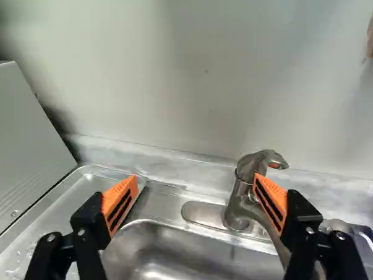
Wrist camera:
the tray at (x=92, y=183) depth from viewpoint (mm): 456
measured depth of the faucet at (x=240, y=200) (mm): 254
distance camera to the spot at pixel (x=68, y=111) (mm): 450
